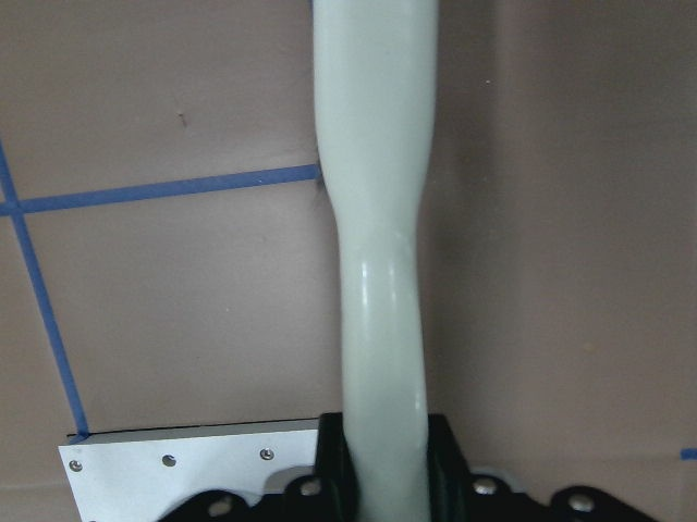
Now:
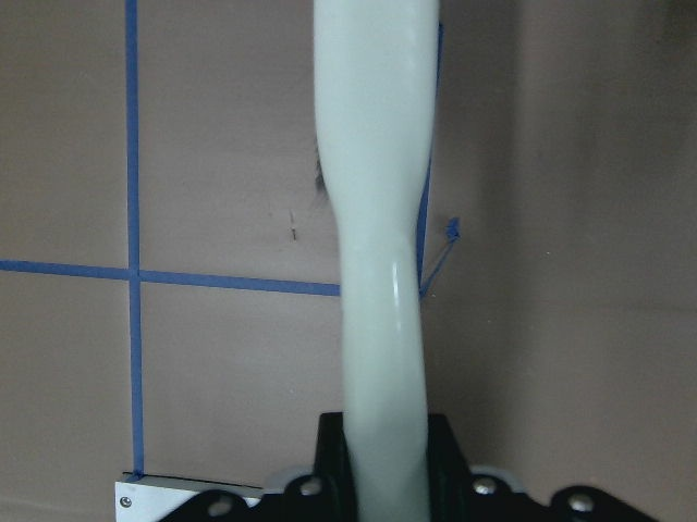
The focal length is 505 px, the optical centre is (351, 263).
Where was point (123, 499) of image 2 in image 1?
[72, 463]
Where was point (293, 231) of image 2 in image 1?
[181, 116]
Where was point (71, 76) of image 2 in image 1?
out of view
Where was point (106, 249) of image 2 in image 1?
out of view
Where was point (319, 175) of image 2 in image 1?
[196, 37]
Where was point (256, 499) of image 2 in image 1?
[214, 436]
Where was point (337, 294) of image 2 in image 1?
[252, 183]
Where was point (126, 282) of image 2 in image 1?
[8, 217]
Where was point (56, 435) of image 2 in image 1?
out of view
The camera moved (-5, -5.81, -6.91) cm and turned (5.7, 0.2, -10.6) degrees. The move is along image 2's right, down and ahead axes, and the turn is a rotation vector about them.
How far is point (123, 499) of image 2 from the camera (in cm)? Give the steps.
Match in image 1: (72, 463)
Lens distortion: small
With the camera's turn undone = (72, 463) rotated by (-5.7, -0.2, 10.6) degrees = (20, 465)
Disparity in x = 20 - 123 = -103 px
Pixels from centre = 20 - 351 = -331 px
Depth = (focal length × move right - pixels from centre × move ahead) / disparity = (505 × (-5) - (-331) × (-6.91)) / (-103) = (-2525 - 2287.21) / (-103) = -4812.21 / (-103) = 46.7 cm
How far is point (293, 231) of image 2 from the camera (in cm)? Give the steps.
Match in image 1: (181, 116)
Lens distortion: small
With the camera's turn undone = (181, 116) rotated by (-5.7, -0.2, 10.6) degrees = (208, 141)
Disparity in y = 141 - 231 = -90 px
Pixels from centre = 141 - 263 = -122 px
Depth = (focal length × move down - pixels from centre × move ahead) / disparity = (505 × (-5.81) - (-122) × (-6.91)) / (-90) = (-2934.05 - 843.02) / (-90) = -3777.07 / (-90) = 42.0 cm
